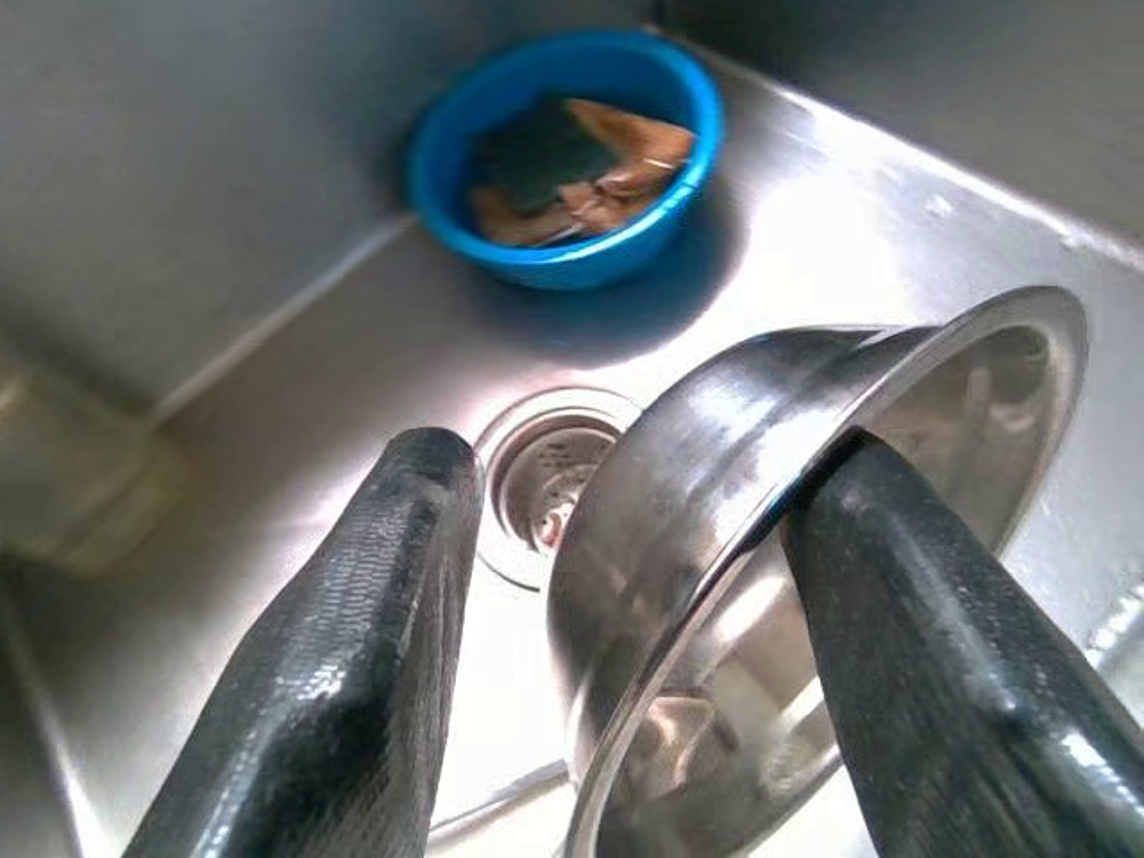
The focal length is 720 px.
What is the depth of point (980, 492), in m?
0.158
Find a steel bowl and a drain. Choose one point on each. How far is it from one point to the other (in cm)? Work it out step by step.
Steel bowl: pixel (665, 615), depth: about 8.3 cm
Drain: pixel (542, 451), depth: about 33.8 cm
Gap across the image: about 2.9 cm
Depth gap = 33.8 - 8.3 = 25.5 cm
Straight-line distance = sqrt(gap across the image^2 + depth gap^2) = sqrt(2.9^2 + 25.5^2) = 25.7 cm
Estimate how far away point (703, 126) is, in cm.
33.5
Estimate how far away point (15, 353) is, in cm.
30.9
